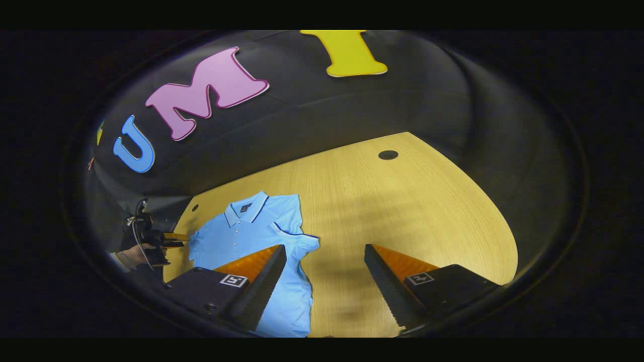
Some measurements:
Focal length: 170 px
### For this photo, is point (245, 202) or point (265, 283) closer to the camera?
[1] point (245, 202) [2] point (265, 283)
[2] point (265, 283)

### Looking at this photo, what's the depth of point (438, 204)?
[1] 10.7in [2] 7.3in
[1] 10.7in

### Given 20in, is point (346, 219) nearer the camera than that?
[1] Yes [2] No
[1] Yes

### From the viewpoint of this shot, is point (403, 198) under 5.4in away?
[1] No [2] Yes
[1] No

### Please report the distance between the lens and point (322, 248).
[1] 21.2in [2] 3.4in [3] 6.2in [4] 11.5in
[4] 11.5in

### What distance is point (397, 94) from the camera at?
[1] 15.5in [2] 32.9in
[1] 15.5in

